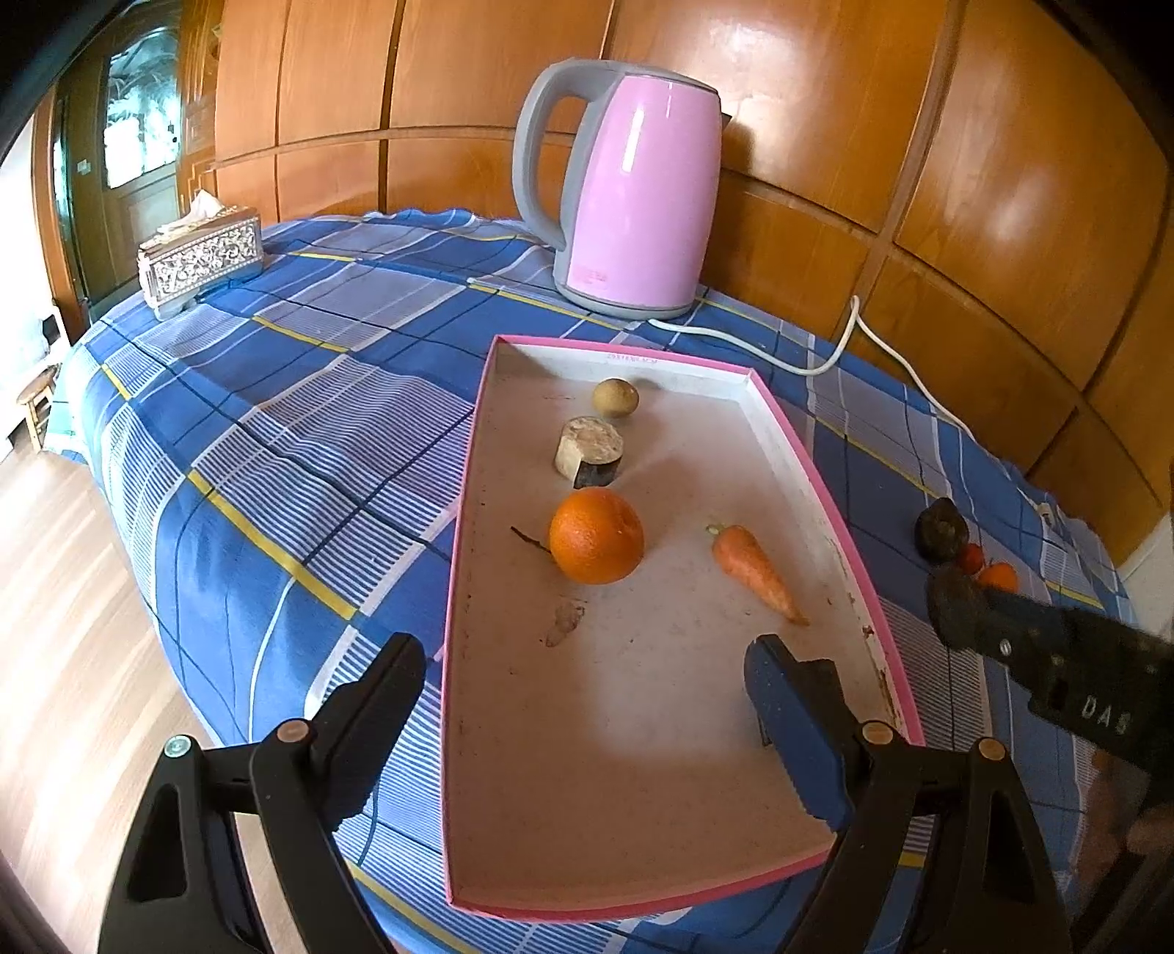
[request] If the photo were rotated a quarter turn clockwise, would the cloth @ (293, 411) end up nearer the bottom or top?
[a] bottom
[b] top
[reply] b
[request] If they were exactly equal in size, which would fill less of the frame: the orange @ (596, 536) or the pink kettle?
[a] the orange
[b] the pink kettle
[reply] b
